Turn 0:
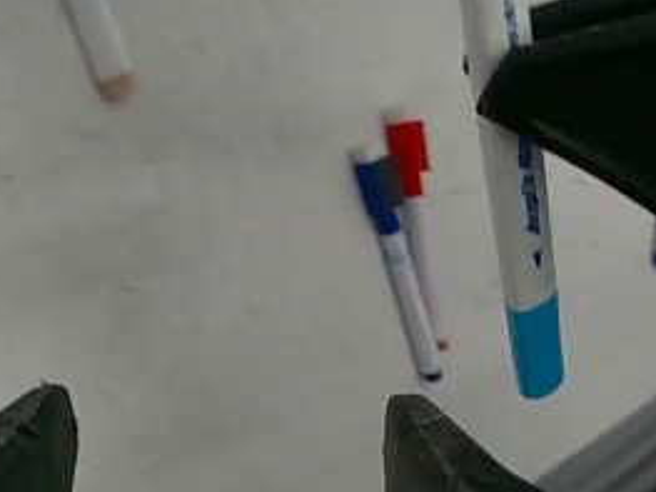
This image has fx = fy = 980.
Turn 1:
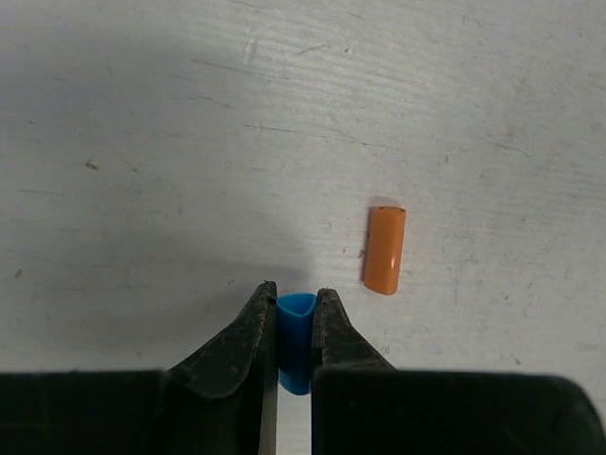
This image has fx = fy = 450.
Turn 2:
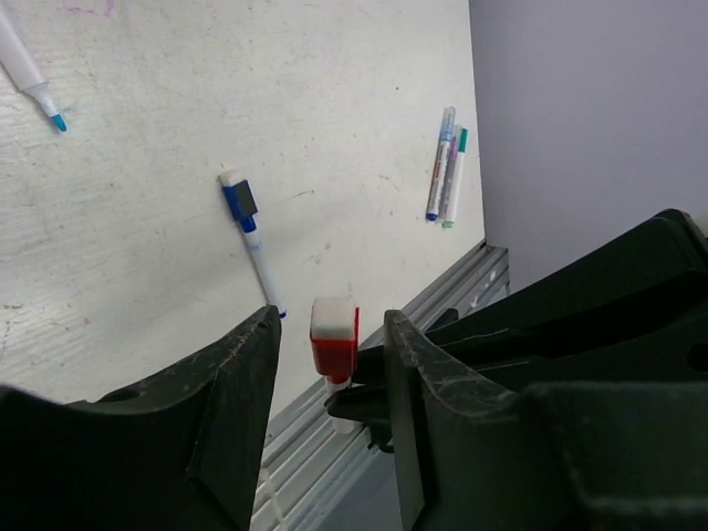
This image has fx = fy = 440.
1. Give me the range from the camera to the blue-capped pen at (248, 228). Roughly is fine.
0.29 metres
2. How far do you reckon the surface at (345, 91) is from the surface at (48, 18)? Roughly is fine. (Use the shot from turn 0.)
0.14 metres
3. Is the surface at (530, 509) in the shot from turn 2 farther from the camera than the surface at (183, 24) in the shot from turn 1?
no
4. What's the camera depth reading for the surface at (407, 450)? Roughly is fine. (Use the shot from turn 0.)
0.12 metres
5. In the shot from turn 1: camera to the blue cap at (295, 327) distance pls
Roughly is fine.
0.13 metres
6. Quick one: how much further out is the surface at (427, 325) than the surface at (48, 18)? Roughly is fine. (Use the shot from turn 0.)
0.12 metres
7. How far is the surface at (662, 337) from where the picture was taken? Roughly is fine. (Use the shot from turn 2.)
0.12 metres
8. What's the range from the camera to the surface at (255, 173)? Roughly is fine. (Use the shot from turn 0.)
0.39 metres
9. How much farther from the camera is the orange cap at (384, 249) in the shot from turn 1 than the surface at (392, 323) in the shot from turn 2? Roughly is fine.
0.03 metres
